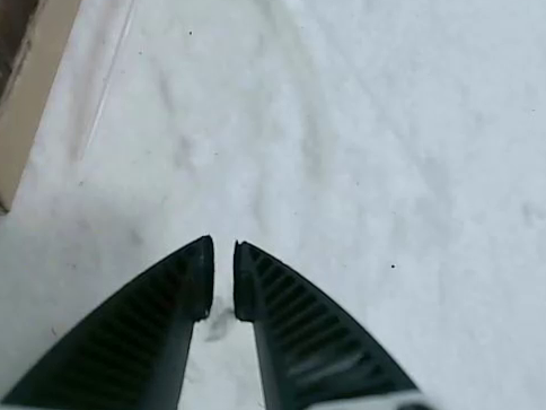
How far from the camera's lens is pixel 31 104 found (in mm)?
159

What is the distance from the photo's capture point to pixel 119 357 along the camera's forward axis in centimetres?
9.6

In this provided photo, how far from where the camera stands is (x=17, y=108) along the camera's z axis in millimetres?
143

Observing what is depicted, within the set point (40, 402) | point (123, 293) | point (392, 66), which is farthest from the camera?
point (392, 66)

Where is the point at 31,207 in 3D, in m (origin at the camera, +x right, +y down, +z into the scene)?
(-0.086, 0.001, 0.179)

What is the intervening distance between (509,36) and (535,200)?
9.1 cm

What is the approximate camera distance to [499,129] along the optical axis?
0.844 ft

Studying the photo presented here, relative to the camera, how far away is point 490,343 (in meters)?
0.224

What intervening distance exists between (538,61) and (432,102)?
0.078 m

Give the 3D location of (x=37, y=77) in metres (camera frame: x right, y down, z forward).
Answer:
(-0.074, -0.040, 0.158)

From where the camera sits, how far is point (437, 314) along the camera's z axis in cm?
21.9

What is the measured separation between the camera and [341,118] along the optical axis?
0.229 meters

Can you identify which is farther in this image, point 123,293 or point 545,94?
point 545,94

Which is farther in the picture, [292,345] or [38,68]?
[38,68]

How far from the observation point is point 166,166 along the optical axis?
0.645 feet

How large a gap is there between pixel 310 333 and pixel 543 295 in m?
0.180

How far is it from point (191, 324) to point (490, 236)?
0.548 feet

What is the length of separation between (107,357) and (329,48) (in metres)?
0.183

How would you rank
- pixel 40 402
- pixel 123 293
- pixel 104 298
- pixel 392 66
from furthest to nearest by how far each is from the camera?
pixel 392 66 > pixel 104 298 > pixel 123 293 > pixel 40 402

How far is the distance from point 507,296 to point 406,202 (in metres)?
0.062

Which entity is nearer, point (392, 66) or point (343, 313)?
point (343, 313)

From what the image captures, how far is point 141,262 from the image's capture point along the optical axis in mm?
184

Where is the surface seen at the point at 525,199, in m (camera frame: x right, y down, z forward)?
(0.122, -0.003, 0.251)
